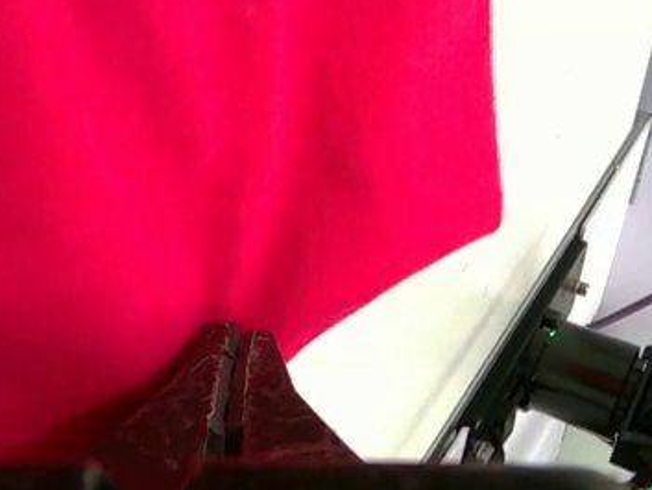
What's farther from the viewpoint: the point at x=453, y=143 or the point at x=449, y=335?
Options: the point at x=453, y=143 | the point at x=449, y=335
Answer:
the point at x=449, y=335
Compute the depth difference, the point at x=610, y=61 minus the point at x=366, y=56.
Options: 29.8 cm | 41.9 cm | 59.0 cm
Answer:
29.8 cm
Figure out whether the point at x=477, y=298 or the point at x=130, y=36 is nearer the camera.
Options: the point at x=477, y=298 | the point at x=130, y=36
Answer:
the point at x=130, y=36
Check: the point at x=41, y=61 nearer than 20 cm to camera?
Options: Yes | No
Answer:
Yes
